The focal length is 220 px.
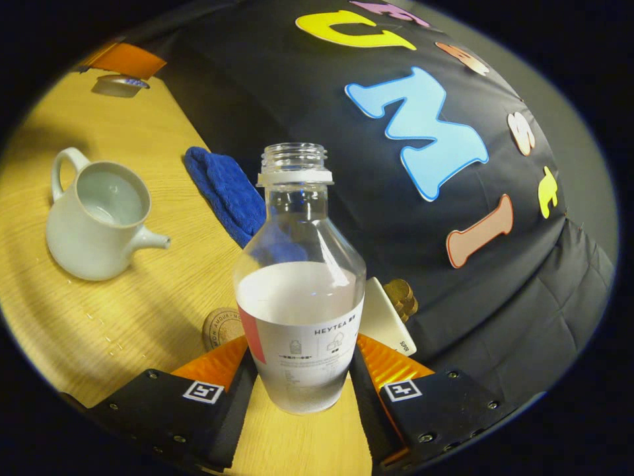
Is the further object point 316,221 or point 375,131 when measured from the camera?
point 375,131

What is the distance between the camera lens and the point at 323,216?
89mm

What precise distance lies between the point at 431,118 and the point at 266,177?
0.500 metres

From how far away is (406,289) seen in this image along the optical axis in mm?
343

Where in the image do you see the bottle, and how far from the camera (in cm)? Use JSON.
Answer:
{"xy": [300, 285], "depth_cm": 7.6}

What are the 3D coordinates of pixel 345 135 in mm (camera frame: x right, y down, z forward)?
(59, -230, 371)

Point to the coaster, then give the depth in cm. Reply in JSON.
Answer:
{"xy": [222, 326], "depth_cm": 17.4}

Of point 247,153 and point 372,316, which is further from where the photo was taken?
point 247,153

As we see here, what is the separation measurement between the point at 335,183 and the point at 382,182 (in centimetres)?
9.7

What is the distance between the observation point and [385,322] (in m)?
0.271

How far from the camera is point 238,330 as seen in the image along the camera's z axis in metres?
0.188

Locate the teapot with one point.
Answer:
(95, 221)

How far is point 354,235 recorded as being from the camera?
0.441 m

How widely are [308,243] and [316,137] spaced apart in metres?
0.368

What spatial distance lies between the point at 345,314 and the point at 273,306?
0.030 m

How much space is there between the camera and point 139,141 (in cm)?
20.3

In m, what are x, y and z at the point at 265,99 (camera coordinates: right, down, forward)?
(-0.101, -0.334, 0.342)

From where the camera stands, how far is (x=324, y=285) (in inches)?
3.07

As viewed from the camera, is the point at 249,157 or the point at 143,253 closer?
the point at 143,253

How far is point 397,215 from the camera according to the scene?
428mm
